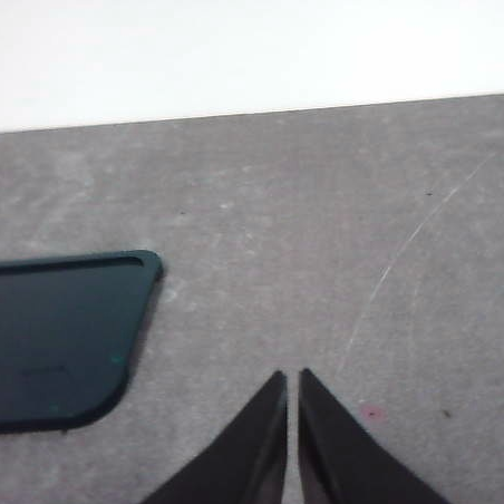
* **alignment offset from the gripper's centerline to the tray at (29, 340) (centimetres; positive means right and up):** -16.4, -8.6
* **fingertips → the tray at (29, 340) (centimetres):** 25.4
